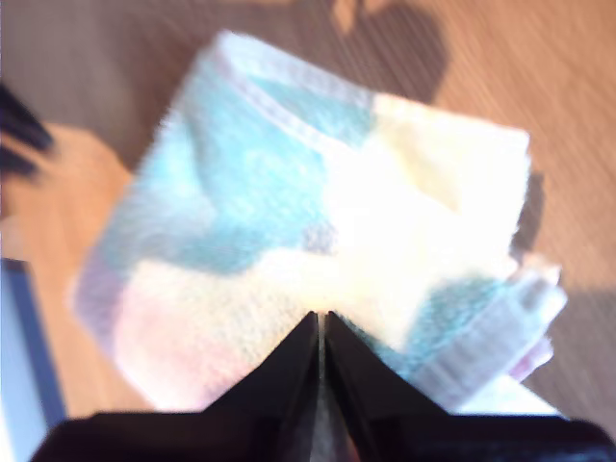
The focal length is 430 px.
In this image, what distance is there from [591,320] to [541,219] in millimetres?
36

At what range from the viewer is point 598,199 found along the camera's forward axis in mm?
145

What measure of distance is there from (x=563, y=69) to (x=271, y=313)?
0.426 feet

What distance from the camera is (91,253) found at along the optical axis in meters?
0.189

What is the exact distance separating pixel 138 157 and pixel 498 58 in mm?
150

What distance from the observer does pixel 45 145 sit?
0.669 feet

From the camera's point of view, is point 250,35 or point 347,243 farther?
point 250,35

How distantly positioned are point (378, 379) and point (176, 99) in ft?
0.495

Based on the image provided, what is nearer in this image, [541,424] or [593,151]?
[541,424]

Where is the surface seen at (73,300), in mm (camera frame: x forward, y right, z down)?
(189, -104, 29)

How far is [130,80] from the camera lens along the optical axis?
0.196m

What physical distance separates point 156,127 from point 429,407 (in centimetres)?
16.2

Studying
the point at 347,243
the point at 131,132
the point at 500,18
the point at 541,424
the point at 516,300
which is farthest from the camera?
the point at 131,132

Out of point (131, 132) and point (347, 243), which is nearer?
point (347, 243)

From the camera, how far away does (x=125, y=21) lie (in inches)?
7.86

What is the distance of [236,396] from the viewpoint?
8.3 cm

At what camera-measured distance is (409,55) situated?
16.6 cm

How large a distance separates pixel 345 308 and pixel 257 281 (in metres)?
0.029

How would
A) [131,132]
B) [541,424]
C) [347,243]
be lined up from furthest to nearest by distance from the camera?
1. [131,132]
2. [347,243]
3. [541,424]

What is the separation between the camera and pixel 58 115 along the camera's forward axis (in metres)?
0.204

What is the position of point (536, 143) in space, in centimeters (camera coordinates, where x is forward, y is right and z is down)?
(15.2, 7.7, -3.1)

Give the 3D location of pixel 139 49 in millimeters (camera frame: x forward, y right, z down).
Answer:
(196, -79, -82)

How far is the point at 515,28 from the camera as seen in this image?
157mm
